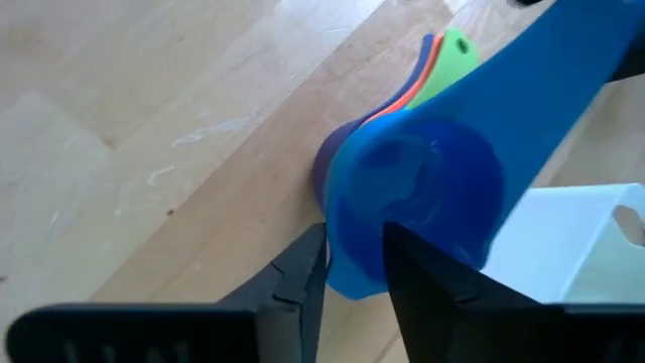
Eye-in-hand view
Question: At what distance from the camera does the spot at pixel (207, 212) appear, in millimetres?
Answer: The depth is 203 mm.

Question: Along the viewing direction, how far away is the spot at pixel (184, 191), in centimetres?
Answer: Its depth is about 19.8 cm.

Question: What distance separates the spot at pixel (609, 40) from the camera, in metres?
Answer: I'd say 0.098 m.

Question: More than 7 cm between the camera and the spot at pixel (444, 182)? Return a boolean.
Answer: true

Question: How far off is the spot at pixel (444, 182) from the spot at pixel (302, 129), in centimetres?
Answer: The distance is about 12.4 cm.

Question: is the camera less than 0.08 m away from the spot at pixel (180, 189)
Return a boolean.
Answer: false

